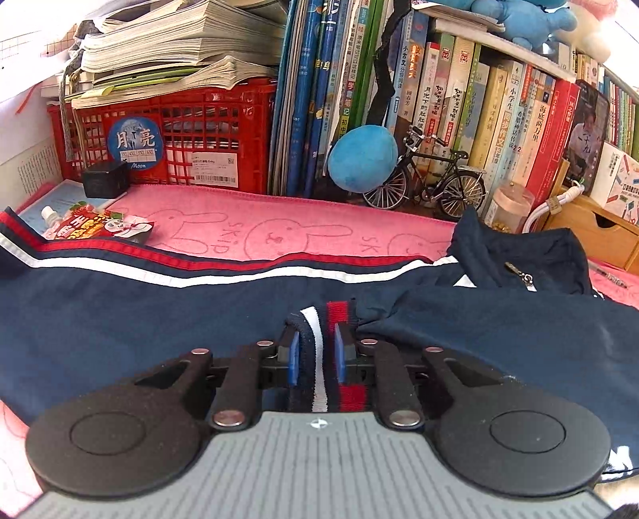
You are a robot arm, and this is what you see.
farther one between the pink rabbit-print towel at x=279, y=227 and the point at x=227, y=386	the pink rabbit-print towel at x=279, y=227
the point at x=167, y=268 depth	213 millimetres
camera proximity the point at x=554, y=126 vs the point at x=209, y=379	the point at x=209, y=379
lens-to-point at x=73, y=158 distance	319 millimetres
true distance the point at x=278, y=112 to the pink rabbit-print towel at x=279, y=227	120 millimetres
